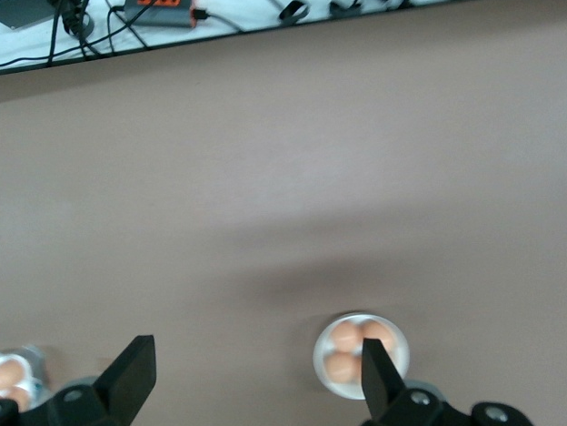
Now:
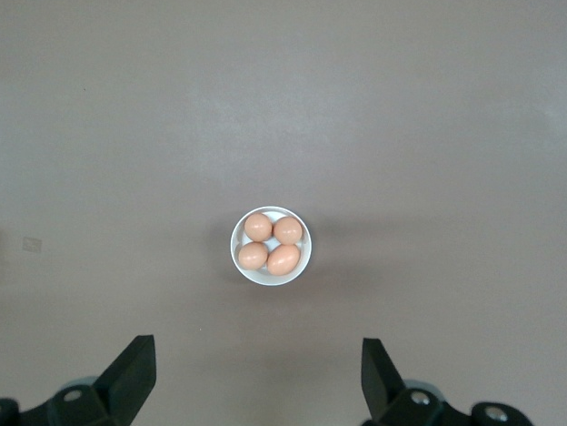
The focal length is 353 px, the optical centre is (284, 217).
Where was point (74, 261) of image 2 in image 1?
hidden
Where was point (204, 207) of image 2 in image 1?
[282, 314]
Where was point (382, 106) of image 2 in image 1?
[464, 193]
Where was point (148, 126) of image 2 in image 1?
[218, 235]
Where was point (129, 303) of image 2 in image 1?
[209, 420]
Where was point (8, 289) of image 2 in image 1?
hidden
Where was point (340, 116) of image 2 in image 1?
[419, 208]
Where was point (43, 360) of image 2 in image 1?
out of view
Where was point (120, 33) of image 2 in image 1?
[185, 145]
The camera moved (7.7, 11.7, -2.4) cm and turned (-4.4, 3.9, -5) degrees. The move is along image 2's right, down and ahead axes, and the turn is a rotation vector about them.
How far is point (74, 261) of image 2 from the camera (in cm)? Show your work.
Same point in image 1: hidden, so can't triangulate
Estimated depth ≈ 56.5 cm
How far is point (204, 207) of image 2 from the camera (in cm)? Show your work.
Same point in image 1: (282, 314)
Lens distortion: small
Without the rotation = (282, 314) rotated by (4.4, -3.9, 5) degrees = (251, 284)
Disparity in y = 284 − 207 = 77 px
Pixels from centre = 284 − 217 = 67 px
Depth = (focal length × move down − pixels from centre × move ahead) / disparity = (353 × 11.7 − 67 × (-2.4)) / 77 = (4130.1 − (-160.8)) / 77 = 4290.9 / 77 = 55.7 cm
